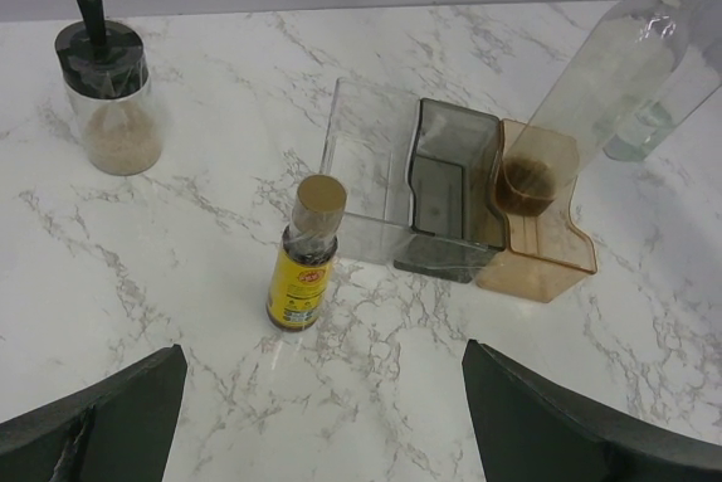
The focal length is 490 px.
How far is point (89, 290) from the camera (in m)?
0.387
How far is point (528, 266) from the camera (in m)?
0.408
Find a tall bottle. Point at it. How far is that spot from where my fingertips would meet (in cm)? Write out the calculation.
Where the fingertips would meet: pixel (320, 355), depth ≈ 14.9 cm
Tall bottle: pixel (637, 43), depth ≈ 34.1 cm
Forward = object depth - fingertip depth = 34.1 - 14.9 = 19.2 cm
Right of the fingertips ≈ 21.9 cm
Down from the fingertips ≈ -19.4 cm
Straight-line distance = √(forward² + right² + down²) = √(19.2² + 21.9² + (-19.4)²) = 35.0 cm
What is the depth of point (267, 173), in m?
0.474
